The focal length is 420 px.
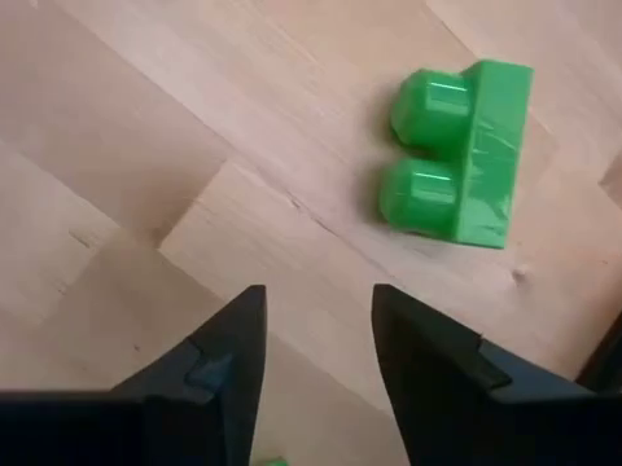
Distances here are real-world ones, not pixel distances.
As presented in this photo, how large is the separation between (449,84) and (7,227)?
0.16 metres

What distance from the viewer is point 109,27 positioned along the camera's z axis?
138 millimetres

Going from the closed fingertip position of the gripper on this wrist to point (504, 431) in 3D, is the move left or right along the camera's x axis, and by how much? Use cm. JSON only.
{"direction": "right", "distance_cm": 2.3}

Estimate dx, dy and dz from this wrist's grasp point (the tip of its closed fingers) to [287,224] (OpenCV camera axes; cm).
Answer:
(-1.3, -2.2, 5.0)

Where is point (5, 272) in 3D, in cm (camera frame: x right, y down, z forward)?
(-10.3, 1.3, 13.5)

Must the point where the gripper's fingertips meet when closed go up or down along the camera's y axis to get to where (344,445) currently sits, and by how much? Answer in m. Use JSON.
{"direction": "down", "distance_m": 0.069}

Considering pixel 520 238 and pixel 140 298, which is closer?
pixel 140 298

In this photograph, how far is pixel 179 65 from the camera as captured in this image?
0.477 ft

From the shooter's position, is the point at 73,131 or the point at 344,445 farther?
the point at 344,445

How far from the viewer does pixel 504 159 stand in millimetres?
146

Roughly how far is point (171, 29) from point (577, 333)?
8.45 inches

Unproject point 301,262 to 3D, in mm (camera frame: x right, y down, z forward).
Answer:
(-4, 11, 162)

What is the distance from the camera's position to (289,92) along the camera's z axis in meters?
0.16

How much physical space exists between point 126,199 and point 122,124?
0.03m

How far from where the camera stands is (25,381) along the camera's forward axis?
13.9cm

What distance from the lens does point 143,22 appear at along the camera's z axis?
141mm

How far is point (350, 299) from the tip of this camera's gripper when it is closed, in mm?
61

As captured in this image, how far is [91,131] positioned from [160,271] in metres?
0.05

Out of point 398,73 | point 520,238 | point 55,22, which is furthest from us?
point 520,238

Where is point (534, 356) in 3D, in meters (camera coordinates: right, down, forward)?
(0.100, 0.056, 0.194)

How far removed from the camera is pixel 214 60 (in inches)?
5.84

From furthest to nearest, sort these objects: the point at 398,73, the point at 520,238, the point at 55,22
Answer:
the point at 520,238 > the point at 398,73 > the point at 55,22

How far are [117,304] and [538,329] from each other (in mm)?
178

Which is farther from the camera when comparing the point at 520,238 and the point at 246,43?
the point at 520,238

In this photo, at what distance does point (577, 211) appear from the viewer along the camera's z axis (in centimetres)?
19.5

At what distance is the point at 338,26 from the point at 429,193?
0.07 metres

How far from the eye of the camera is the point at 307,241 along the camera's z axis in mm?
163
